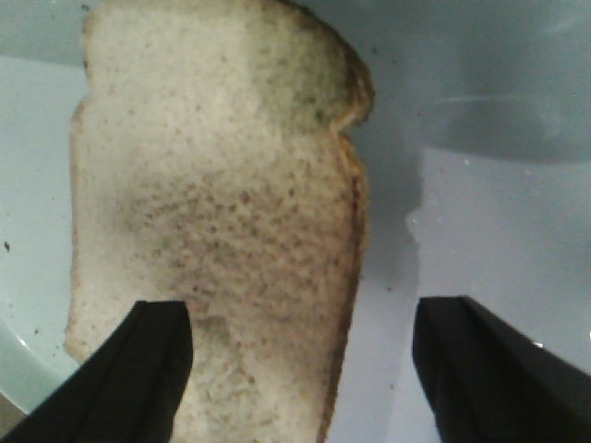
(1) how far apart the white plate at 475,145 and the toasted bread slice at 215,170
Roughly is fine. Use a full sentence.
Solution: The white plate at 475,145 and the toasted bread slice at 215,170 sit about 77 mm from each other.
